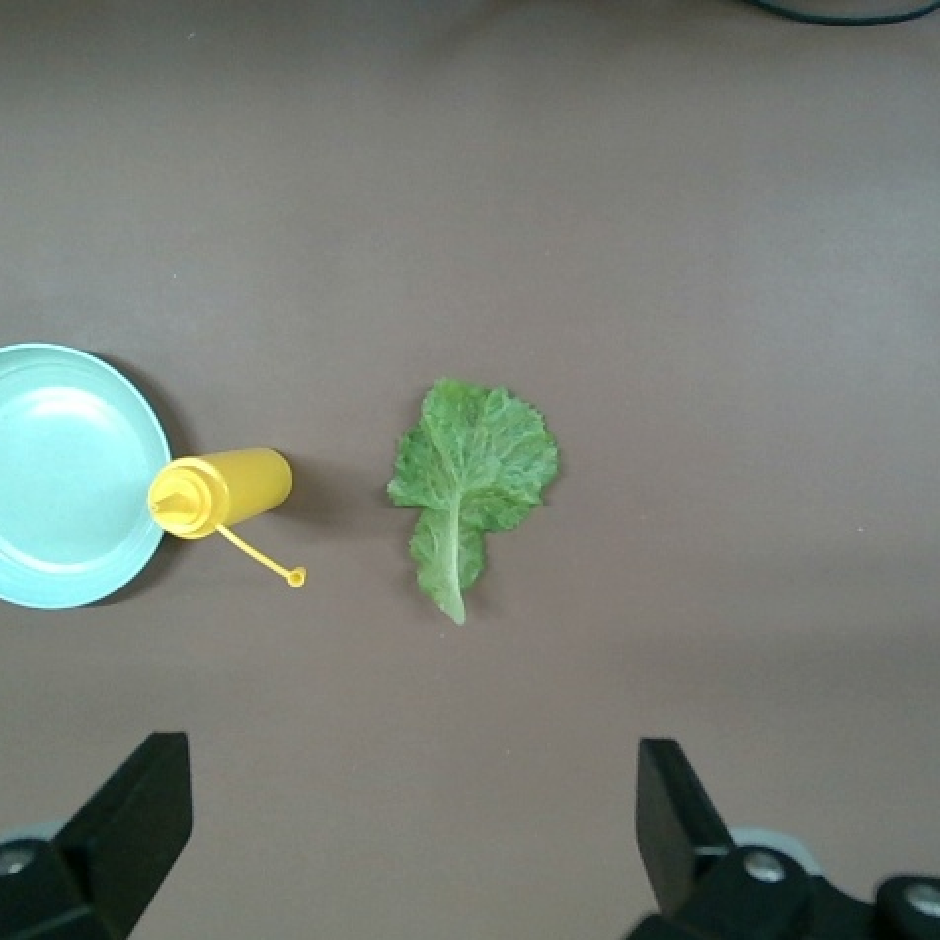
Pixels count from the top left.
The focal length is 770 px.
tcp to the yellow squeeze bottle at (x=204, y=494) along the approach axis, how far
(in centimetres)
28 centimetres

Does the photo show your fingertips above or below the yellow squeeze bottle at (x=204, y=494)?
below

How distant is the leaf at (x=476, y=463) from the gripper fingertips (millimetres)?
394 millimetres

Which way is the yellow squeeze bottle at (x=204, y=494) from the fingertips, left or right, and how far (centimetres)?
14 centimetres left

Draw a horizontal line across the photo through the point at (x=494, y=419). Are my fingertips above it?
no

